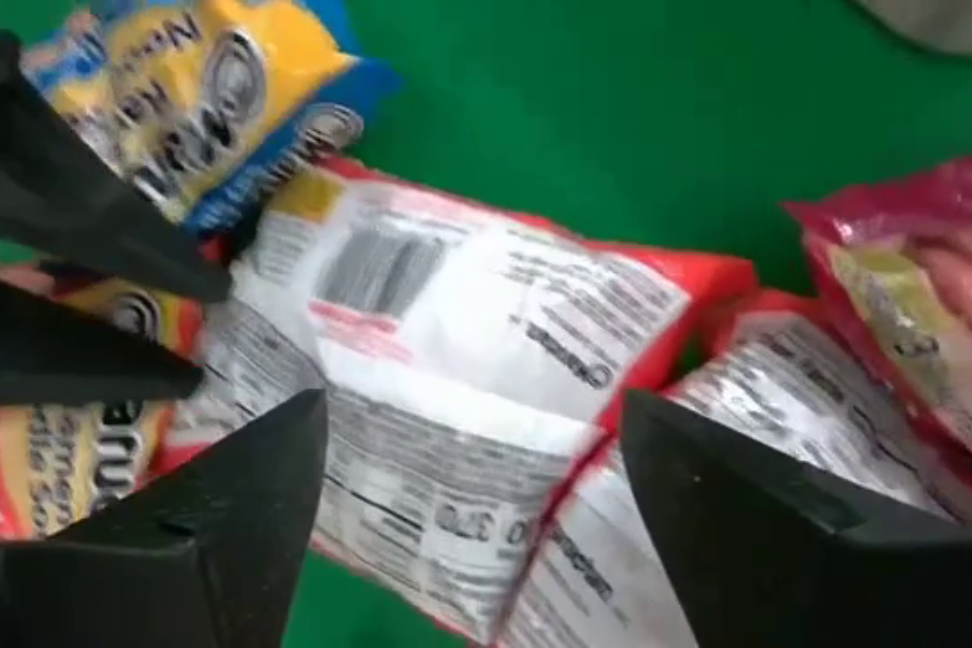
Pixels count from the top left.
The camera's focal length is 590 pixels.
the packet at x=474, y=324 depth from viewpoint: 13 cm
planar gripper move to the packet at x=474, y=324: left 0 cm / up 1 cm
